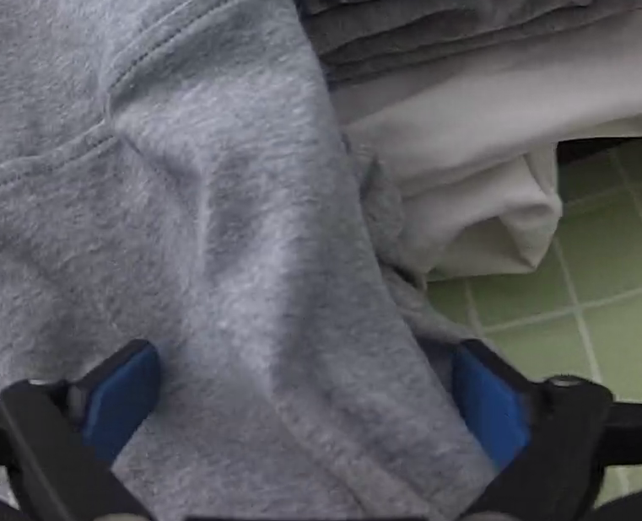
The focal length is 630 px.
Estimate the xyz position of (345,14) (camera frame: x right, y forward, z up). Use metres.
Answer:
(0.007, 0.175, 0.072)

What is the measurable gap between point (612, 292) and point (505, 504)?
190 mm

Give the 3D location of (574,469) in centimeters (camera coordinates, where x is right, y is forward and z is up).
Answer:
(3.1, 7.0, -2.6)

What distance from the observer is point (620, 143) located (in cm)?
26.3

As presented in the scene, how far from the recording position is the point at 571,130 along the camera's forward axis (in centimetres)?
18.3

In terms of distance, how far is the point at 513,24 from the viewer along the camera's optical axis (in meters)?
0.17

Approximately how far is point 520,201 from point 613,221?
0.08m

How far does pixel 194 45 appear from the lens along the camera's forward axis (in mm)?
127

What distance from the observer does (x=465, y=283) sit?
0.25 metres

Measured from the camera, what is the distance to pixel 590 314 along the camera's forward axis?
0.23 m

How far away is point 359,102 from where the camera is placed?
19.2 cm

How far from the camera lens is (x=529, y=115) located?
182mm

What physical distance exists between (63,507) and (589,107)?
0.18 meters

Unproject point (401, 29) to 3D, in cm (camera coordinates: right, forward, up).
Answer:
(2.5, 18.1, 7.0)

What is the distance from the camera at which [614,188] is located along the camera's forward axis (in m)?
0.25
